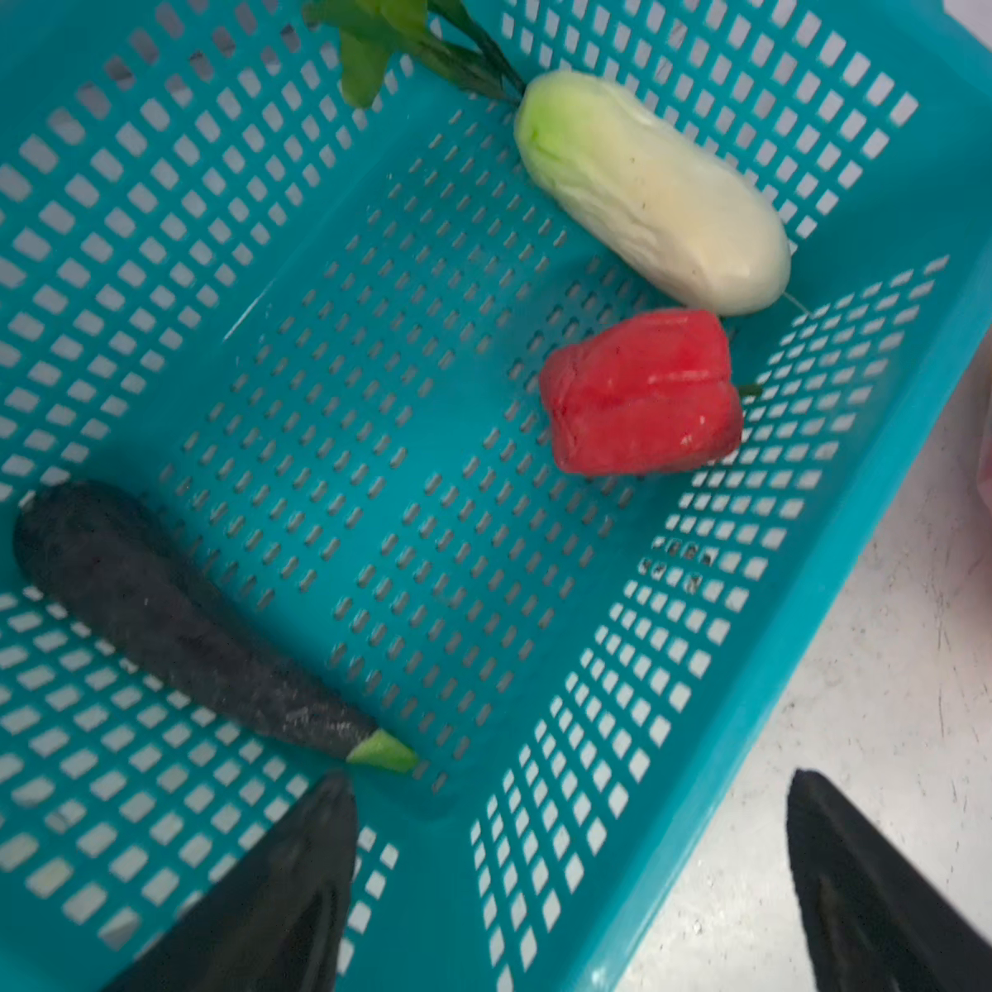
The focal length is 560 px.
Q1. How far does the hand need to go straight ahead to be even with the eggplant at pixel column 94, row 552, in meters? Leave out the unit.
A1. 0.107

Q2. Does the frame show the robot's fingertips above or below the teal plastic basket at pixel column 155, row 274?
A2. below

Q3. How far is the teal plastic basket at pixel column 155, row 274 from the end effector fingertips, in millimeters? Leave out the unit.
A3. 225

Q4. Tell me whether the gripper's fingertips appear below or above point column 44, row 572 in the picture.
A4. below

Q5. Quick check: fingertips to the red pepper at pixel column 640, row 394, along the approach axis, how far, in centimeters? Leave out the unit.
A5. 13.5

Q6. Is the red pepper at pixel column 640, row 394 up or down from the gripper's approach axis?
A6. up

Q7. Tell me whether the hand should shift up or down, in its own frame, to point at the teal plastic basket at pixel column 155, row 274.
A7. up

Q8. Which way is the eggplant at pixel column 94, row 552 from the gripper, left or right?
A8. left

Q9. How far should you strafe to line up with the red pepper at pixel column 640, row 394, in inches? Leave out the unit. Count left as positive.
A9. -1.0

